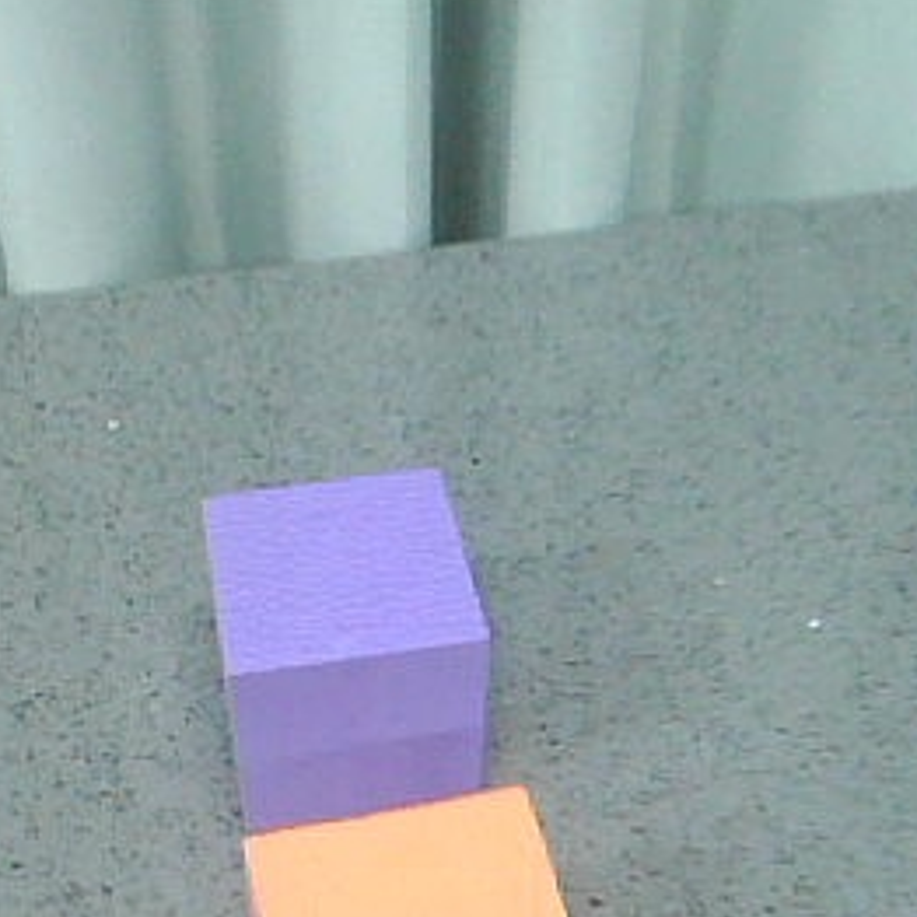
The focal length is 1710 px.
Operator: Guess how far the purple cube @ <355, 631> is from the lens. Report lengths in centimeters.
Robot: About 38.8 centimeters
